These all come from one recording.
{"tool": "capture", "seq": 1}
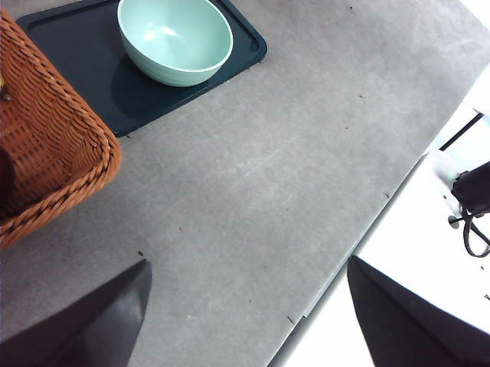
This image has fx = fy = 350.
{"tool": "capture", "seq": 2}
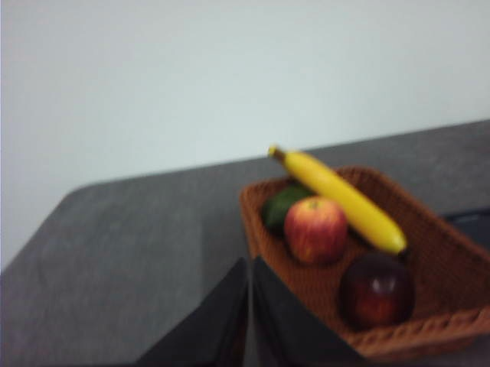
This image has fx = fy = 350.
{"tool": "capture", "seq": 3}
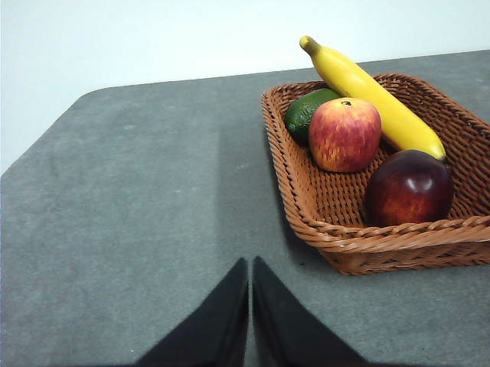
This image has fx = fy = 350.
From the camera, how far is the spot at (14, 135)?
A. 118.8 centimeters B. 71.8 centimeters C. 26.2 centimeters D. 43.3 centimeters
B.
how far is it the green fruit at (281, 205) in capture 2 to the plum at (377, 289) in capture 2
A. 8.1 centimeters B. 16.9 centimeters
B.
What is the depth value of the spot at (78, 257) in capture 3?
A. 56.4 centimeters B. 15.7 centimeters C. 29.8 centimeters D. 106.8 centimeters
C.
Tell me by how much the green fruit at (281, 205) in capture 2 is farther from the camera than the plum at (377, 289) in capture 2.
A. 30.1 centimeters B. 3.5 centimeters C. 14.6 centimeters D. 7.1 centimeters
C.
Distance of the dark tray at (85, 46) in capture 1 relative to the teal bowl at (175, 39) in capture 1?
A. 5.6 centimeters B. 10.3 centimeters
B.
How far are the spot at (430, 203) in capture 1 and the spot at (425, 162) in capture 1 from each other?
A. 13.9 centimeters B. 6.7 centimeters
B.
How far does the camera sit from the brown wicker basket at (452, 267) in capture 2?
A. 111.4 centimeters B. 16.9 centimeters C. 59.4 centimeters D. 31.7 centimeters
D.
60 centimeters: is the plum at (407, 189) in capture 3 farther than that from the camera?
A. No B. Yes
A.
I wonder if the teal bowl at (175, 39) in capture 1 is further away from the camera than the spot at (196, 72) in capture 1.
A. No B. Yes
B.
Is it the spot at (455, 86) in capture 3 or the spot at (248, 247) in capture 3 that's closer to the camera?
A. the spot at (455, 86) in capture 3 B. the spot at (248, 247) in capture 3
B.
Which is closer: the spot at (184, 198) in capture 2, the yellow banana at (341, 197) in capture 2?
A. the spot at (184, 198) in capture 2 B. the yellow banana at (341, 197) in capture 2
B.
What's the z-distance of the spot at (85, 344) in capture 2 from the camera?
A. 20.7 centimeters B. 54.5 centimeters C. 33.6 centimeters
C.
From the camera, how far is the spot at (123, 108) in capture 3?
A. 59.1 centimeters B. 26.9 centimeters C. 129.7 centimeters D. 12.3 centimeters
A.
